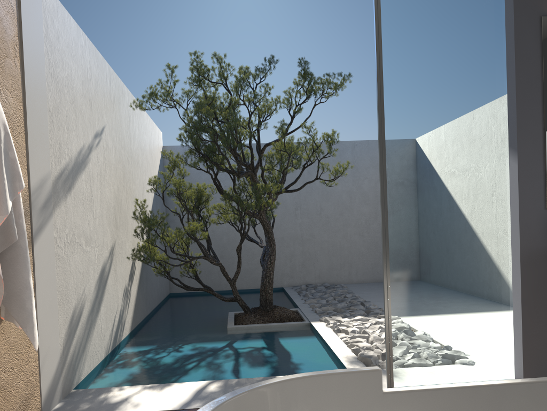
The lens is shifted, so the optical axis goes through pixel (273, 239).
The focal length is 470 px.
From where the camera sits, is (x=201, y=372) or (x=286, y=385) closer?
(x=286, y=385)

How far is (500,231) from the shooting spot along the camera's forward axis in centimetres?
326

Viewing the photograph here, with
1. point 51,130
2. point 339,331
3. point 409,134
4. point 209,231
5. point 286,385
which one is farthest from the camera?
point 209,231

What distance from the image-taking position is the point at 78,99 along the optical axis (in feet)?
13.2

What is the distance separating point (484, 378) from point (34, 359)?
2.99m

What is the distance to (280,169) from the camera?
5192mm

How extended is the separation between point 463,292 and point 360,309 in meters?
3.18

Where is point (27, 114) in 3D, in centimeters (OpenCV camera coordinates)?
(-156, -79, 300)

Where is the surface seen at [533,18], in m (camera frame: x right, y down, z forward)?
(1.71, -1.45, 3.12)

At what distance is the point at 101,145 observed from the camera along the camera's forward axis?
4.68m

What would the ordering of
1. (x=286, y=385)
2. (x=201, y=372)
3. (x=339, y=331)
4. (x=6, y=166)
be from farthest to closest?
(x=339, y=331) > (x=201, y=372) > (x=6, y=166) > (x=286, y=385)

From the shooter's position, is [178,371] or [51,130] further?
[178,371]

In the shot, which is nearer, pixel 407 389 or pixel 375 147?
pixel 407 389

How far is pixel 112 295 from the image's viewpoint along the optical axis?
4.85 metres

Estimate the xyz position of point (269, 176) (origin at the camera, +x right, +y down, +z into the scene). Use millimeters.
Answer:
(-55, -867, 6520)

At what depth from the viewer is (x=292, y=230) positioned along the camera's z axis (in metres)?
9.05

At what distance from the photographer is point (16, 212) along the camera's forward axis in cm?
253

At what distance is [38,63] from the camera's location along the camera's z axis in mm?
3209

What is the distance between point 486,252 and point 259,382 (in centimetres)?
240

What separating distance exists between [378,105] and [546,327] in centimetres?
187

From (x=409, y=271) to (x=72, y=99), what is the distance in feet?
9.82

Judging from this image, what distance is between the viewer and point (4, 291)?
97.1 inches

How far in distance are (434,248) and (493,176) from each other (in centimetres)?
64
